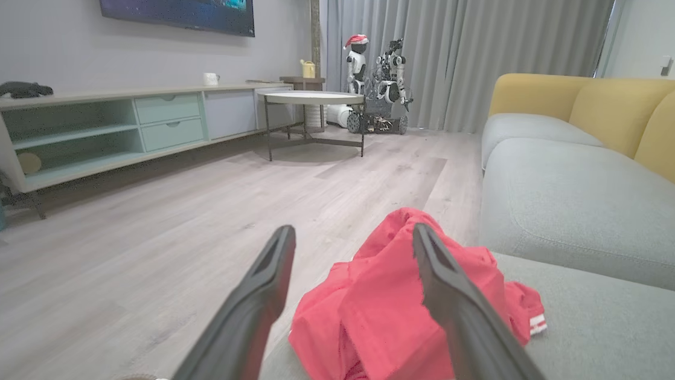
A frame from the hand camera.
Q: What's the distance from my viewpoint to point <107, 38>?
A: It's 1.712 metres away.
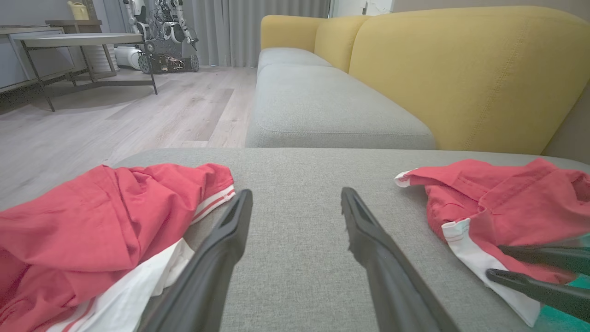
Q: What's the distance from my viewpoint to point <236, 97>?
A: It's 1.993 metres away.
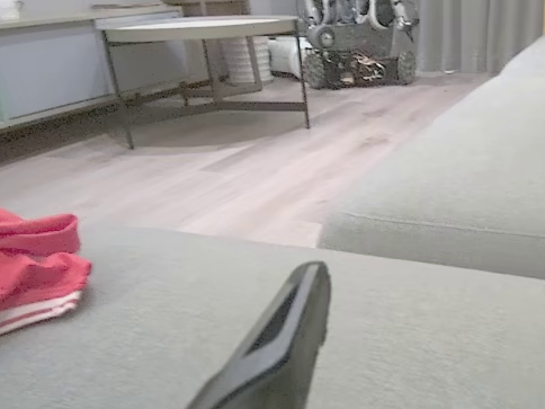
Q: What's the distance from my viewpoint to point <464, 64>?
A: It's 3.679 metres away.
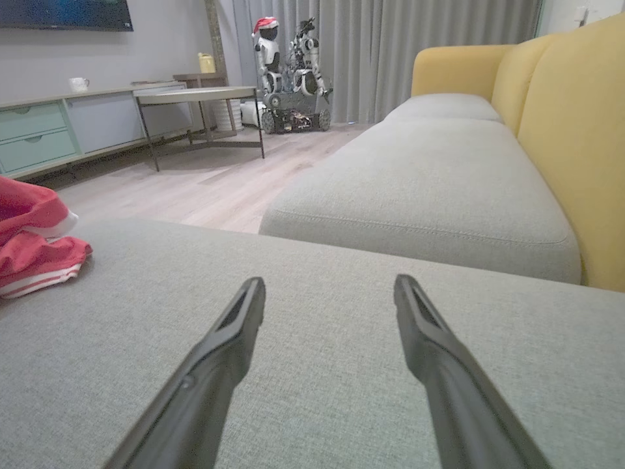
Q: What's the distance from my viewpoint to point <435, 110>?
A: It's 1.610 metres away.
